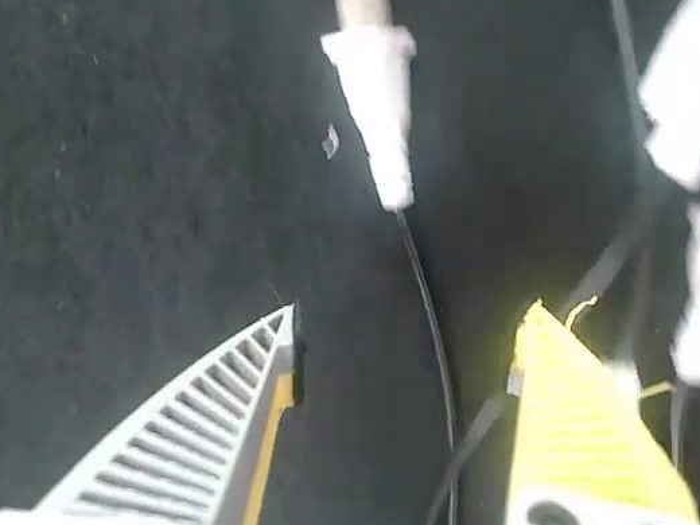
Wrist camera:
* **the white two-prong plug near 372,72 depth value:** 14.8 cm
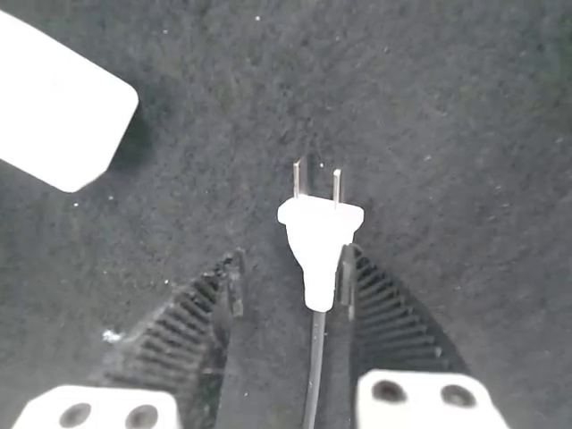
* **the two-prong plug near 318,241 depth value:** 11.3 cm
